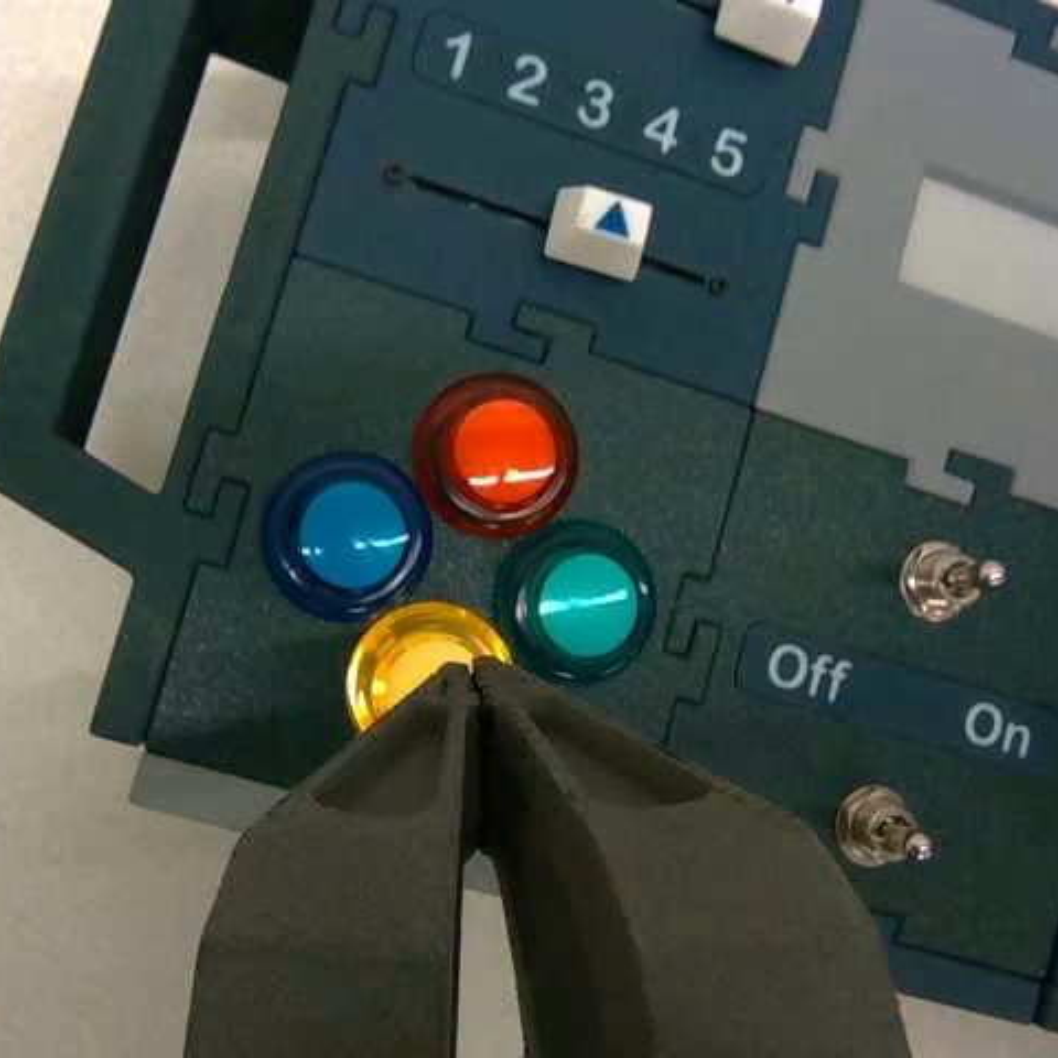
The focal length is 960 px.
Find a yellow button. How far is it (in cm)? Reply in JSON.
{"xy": [422, 638], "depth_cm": 18.4}
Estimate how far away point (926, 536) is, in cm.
20.4
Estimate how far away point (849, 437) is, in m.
0.20
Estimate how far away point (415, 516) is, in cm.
18.4
